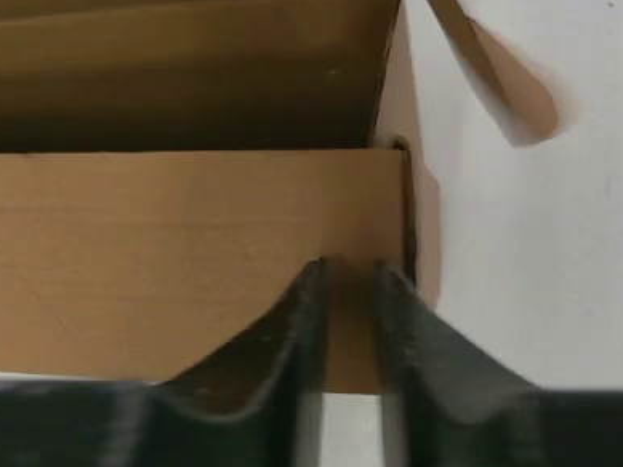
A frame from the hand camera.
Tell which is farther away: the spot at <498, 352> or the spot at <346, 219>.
The spot at <498, 352>.
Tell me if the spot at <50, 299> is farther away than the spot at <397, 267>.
Yes.
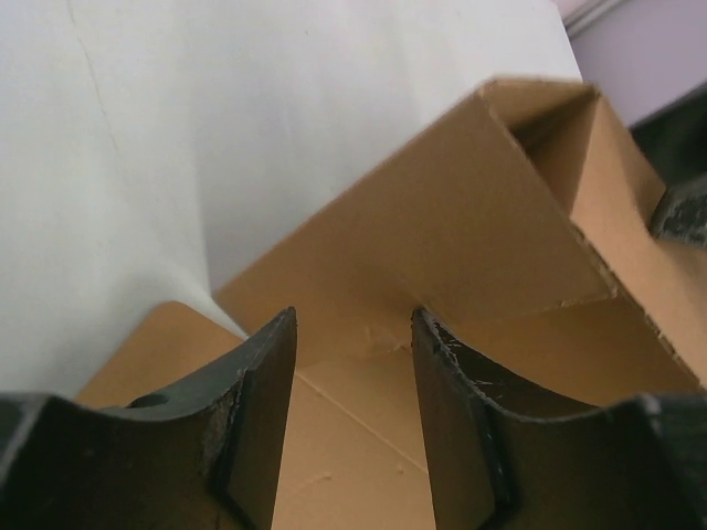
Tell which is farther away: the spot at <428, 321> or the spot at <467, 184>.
The spot at <428, 321>.
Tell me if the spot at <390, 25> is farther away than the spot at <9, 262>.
Yes.
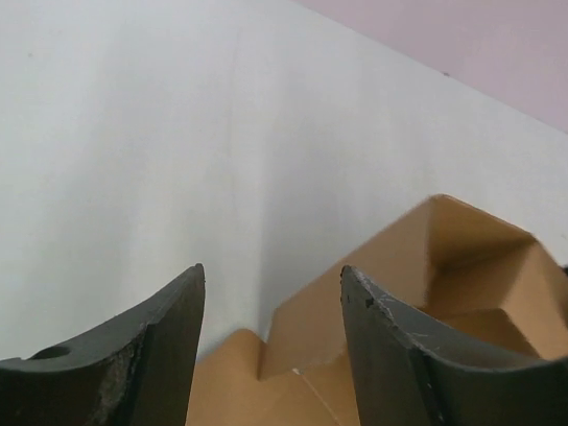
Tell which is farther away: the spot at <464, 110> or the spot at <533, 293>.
The spot at <464, 110>.
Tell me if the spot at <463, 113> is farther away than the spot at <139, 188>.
Yes.
